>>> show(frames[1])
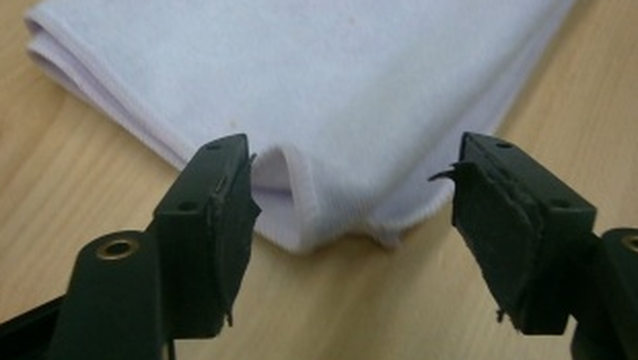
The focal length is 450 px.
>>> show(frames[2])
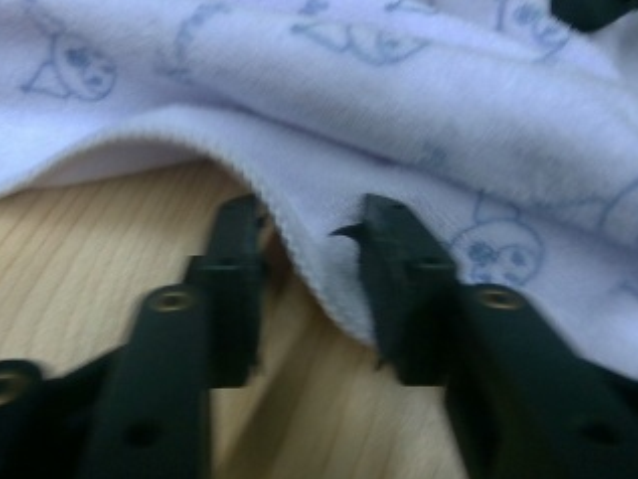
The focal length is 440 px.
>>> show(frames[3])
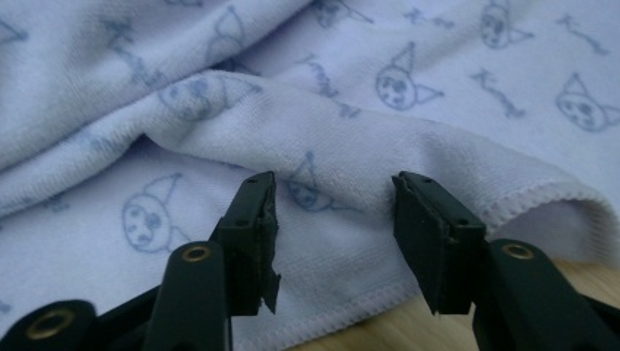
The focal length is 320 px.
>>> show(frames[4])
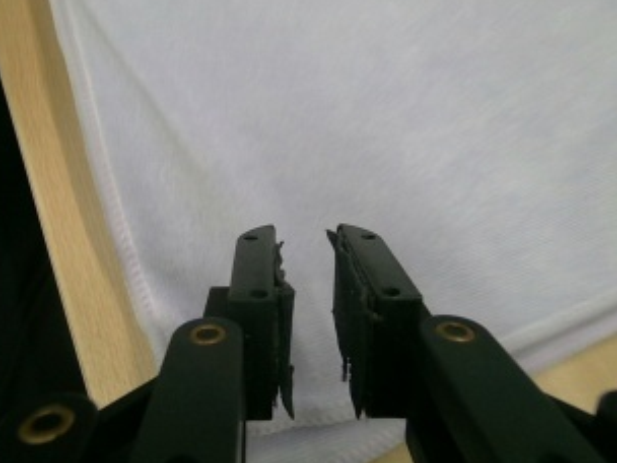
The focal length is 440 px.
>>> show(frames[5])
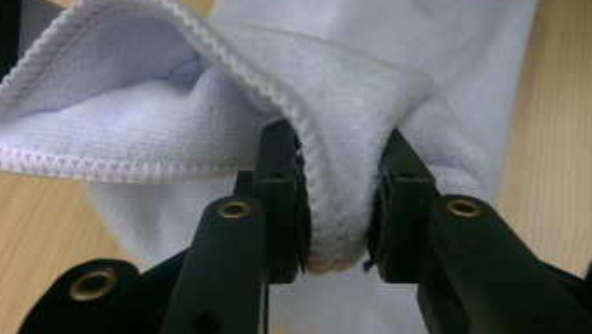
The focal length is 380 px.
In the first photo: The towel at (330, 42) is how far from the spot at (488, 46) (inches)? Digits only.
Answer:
2.7
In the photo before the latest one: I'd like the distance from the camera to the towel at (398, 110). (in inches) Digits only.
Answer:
7.5
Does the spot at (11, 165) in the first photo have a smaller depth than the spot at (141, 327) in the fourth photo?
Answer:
no
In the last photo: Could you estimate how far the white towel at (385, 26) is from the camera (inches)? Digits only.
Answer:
8.8
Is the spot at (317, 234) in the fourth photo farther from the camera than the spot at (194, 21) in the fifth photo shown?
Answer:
yes
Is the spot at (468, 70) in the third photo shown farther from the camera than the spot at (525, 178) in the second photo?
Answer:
yes
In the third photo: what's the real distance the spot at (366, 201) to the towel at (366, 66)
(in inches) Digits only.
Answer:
2.7
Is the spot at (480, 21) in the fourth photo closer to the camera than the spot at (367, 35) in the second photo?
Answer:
no
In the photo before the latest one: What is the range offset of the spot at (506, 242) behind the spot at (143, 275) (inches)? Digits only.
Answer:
1.2
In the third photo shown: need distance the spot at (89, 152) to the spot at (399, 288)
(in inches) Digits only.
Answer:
4.5
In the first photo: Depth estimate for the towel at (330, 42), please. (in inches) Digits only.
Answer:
7.7
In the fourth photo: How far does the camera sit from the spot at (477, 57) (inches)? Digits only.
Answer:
8.2
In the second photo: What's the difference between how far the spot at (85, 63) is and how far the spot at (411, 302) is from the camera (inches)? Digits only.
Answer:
1.1
